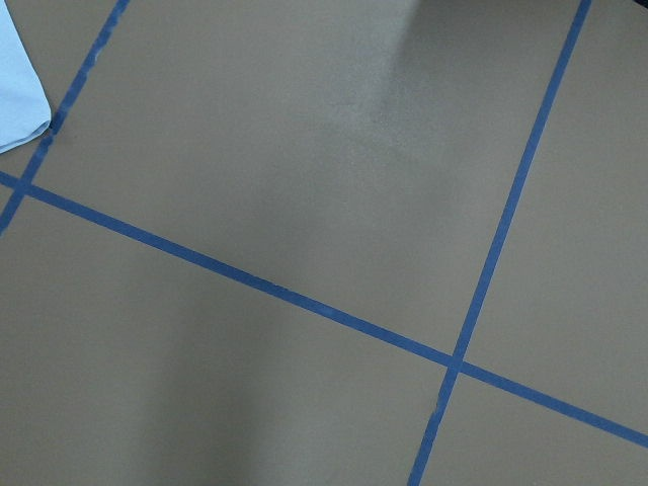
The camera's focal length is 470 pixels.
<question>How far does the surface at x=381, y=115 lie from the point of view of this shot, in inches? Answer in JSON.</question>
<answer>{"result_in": 17.0}</answer>
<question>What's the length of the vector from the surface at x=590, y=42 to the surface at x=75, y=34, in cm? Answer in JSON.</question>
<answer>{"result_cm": 48.8}</answer>
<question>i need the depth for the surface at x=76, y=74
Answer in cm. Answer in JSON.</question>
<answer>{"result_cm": 41.5}</answer>
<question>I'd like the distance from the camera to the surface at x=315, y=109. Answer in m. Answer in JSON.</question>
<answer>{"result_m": 0.428}</answer>
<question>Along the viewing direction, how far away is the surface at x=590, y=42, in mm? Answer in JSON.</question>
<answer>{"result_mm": 459}</answer>
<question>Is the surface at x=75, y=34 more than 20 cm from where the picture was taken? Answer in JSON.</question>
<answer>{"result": true}</answer>
